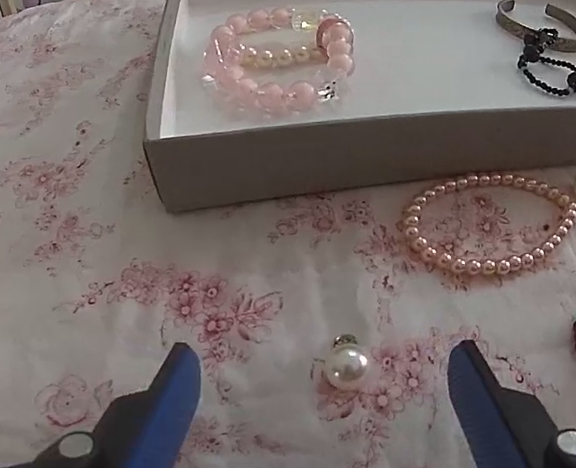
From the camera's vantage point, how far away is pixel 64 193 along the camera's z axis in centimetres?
18.9

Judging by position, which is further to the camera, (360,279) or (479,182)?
(479,182)

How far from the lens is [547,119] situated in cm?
15.9

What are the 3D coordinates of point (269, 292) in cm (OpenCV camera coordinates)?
(-0.6, 1.9, 15.3)

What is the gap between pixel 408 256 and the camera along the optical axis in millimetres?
160

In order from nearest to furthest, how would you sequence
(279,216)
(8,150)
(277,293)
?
(277,293), (279,216), (8,150)

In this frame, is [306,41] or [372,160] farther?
[306,41]

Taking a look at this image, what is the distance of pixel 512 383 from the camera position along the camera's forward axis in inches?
4.96

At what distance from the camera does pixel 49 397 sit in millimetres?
130

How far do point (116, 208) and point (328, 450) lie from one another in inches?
4.81

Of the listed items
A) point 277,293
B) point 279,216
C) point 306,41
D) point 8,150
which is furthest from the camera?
point 306,41

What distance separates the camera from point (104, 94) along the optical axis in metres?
0.238

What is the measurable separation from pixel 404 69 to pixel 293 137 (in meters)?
0.114

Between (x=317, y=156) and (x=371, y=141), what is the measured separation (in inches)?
0.75

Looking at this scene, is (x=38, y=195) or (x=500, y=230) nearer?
(x=500, y=230)

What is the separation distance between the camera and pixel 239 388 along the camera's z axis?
0.132 m

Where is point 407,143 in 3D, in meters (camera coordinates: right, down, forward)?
(0.042, -0.032, 0.162)

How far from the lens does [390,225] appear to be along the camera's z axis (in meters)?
0.169

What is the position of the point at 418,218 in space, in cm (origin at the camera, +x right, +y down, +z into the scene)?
(4.7, -0.6, 16.9)

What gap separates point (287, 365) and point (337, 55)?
0.153m

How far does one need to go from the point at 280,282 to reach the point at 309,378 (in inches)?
1.39

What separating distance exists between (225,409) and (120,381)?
3.4 centimetres

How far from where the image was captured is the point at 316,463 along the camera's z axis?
11.6cm
